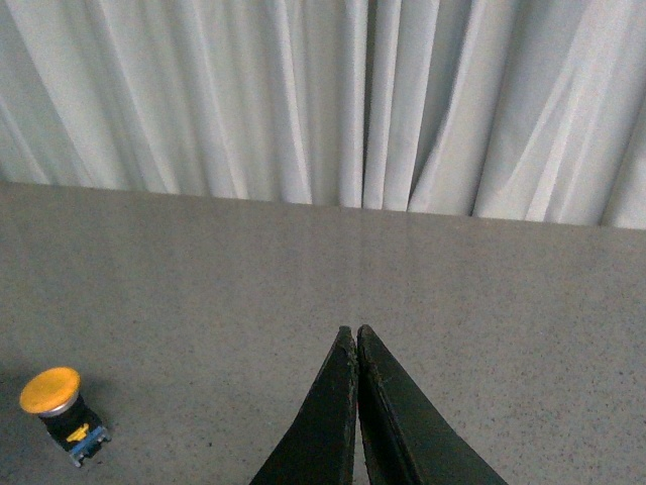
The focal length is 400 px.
1. Between point column 560, row 91 and point column 498, row 306, what's the distance? Answer in inches.
10.7
2. Say whether point column 594, row 19 is located less than 40 inches from the camera that shot this. (Y/N)
Y
3. depth of point column 593, row 140
Answer in inches.
21.1
4. How much distance separates the camera from point column 131, row 365? Answer in inches.
15.5
5. Estimate how far from the lens point column 560, row 91 is. Answer in inches.
19.0
6. For this photo, is point column 498, row 306 or point column 602, row 464 closer to the camera?
point column 602, row 464
7. how far is it point column 602, row 464 to point column 627, row 123
Answer in inches.
17.0
